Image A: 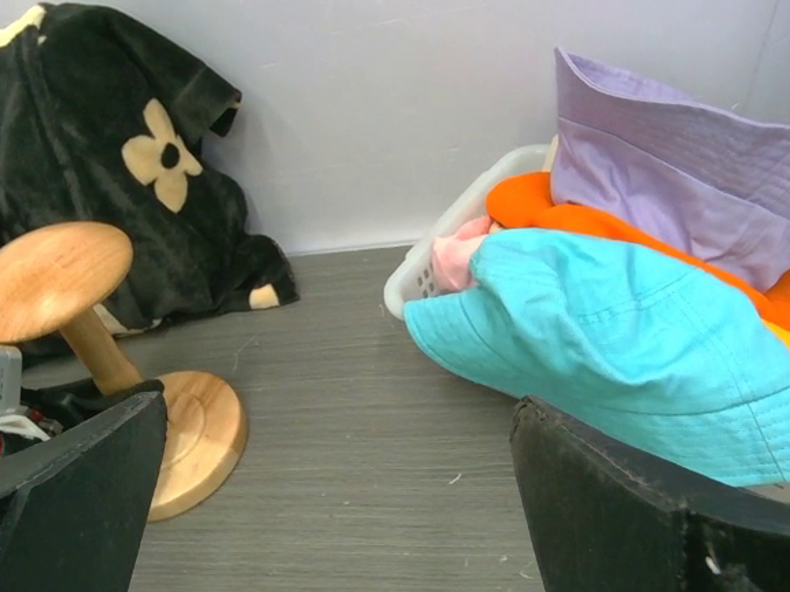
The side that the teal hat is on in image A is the right.
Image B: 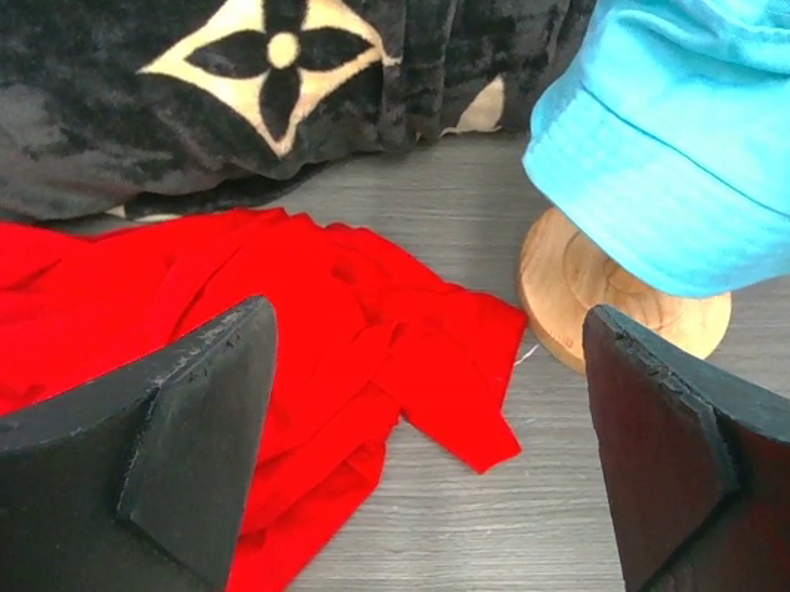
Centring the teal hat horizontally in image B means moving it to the left.
